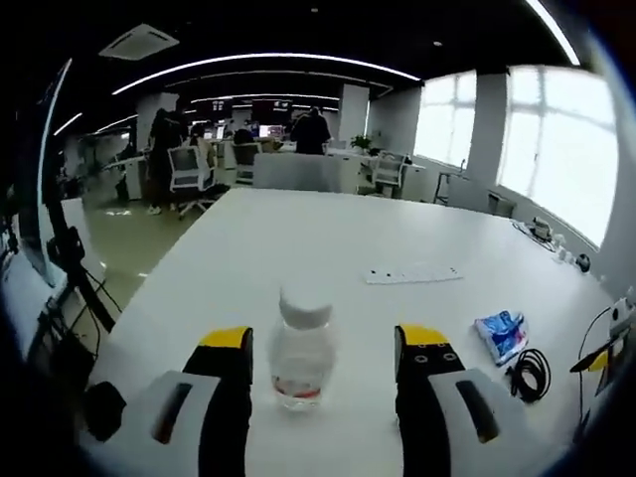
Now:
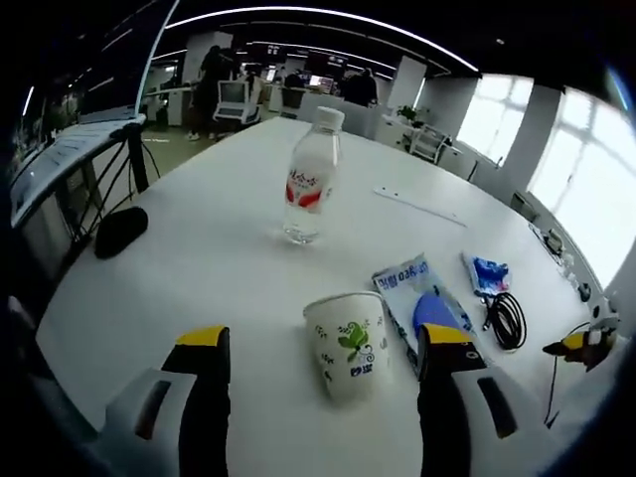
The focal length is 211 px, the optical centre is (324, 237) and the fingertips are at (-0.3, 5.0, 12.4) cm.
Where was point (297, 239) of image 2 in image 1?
[298, 405]
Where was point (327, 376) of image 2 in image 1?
out of view
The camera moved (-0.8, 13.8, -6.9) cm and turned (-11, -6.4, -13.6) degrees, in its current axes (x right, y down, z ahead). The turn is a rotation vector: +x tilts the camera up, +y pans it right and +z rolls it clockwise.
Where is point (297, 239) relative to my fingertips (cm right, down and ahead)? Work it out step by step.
In image 1: (298, 405)
Lens distortion: too large to triangulate
Estimated depth ~ 28.0 cm
Right of the camera ~ -3.5 cm
Down from the camera ~ 0.4 cm
From the fingertips = (right, down, depth) - fingertips = (-3.5, 0.4, 28.0) - (-0.3, 5.0, 12.4) = (-3.2, -4.6, 15.6) cm
Would the fingertips close on that exact spot? no
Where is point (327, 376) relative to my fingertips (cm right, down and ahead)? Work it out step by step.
In image 1: out of view, so can't triangulate
Estimated depth ~ 13.7 cm
Right of the camera ~ 0.3 cm
Down from the camera ~ 10.8 cm
From the fingertips = (right, down, depth) - fingertips = (0.3, 10.8, 13.7) - (-0.3, 5.0, 12.4) = (0.6, 5.8, 1.3) cm
Would the fingertips close on that exact spot? no
